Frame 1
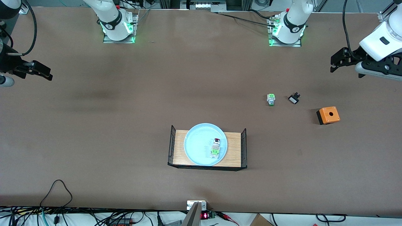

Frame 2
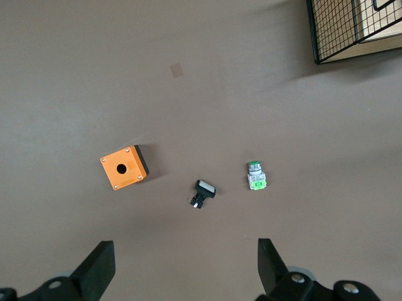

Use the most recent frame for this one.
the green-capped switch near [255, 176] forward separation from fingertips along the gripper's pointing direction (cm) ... 39.7
